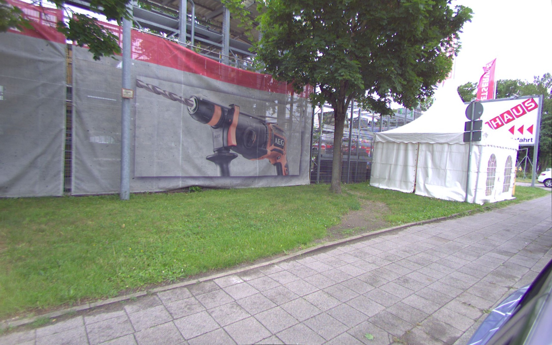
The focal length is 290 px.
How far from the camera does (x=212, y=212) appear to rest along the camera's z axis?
5.86m

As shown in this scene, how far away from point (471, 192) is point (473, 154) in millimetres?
1229

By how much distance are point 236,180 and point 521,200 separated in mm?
11135

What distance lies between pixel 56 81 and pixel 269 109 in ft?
19.6

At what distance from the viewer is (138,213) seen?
532 cm

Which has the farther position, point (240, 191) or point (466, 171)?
point (466, 171)

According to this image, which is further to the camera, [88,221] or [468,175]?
[468,175]

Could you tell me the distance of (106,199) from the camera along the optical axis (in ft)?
21.4

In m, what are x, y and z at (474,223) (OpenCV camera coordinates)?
(4.76, 1.22, 6.72)

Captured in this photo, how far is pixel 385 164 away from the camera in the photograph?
39.5 feet

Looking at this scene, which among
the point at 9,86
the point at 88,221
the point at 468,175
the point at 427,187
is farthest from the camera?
the point at 427,187

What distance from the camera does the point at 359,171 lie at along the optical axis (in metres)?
14.4

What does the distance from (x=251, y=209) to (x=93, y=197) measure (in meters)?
3.75

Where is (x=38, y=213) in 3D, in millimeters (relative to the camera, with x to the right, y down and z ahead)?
(-3952, 718, 4832)

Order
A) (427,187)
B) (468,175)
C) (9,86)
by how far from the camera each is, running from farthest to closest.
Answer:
1. (427,187)
2. (468,175)
3. (9,86)

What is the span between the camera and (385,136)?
12.1 m

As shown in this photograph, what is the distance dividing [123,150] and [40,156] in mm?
1644

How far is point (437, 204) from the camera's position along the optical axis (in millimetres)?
8495

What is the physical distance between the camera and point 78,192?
672 cm

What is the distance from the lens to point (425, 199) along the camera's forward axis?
29.8 feet

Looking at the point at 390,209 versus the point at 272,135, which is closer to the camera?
the point at 390,209

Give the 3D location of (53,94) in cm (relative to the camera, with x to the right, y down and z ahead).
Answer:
(-483, -160, 630)

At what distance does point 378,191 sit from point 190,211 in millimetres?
7321
